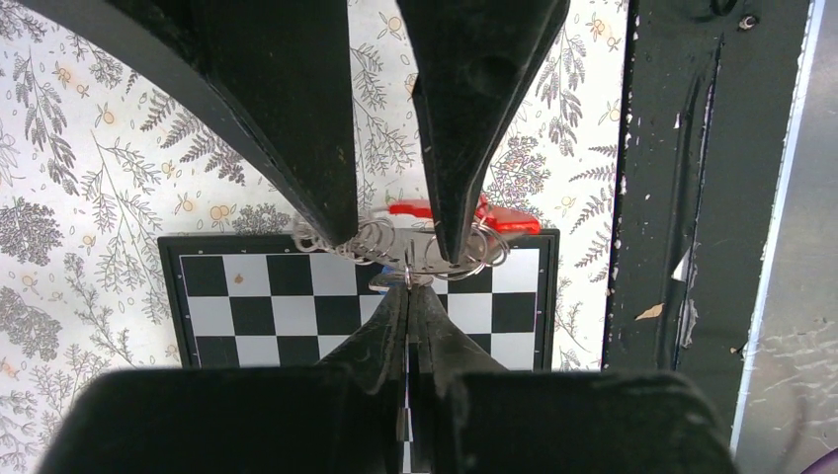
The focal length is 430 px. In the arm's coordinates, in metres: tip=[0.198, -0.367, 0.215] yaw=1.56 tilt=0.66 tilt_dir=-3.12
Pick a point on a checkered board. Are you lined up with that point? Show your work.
Checkered board: pixel (272, 301)
Where the gripper would land if lowered straight down: (424, 211)
Gap right in the image ~ -0.123 m
Gap up in the image ~ -0.072 m
Image right, in the arm's axes = (cos(yaw), sin(yaw)) = (cos(1.56), sin(1.56)) = (0.011, 1.000)
Image up, in the arm's axes = (-sin(yaw), cos(yaw)) = (-1.000, 0.011)
Move = gap right * image right + gap up * image up = -0.123 * (0.011, 1.000) + (-0.072) * (-1.000, 0.011) = (0.071, -0.124) m
Target = tip + move = (0.198, -0.367) + (0.071, -0.124) = (0.269, -0.491) m
Length of the move = sqrt(0.071**2 + (-0.124)**2) = 0.143 m
Lined up (within 0.02 m)? 0.143 >= 0.02, so no
